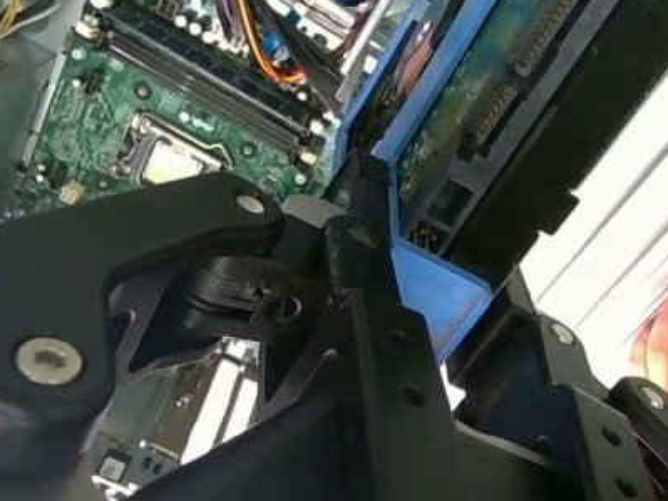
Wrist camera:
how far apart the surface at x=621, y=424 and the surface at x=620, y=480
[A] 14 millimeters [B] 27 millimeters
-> A
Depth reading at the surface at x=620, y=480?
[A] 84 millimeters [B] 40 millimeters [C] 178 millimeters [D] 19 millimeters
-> A
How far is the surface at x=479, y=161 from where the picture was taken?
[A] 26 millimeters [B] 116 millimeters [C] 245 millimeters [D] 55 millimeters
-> B
